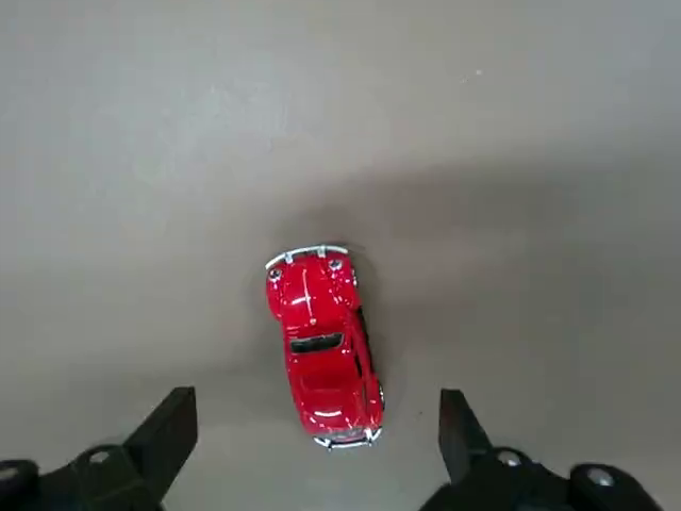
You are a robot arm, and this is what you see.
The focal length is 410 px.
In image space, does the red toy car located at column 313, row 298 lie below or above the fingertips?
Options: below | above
above
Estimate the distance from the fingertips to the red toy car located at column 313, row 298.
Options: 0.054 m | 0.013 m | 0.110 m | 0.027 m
0.054 m
